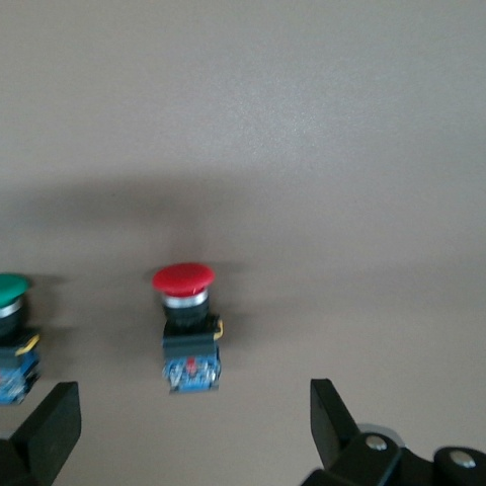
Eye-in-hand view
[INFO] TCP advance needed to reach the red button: 8 cm.
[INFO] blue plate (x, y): Not visible.
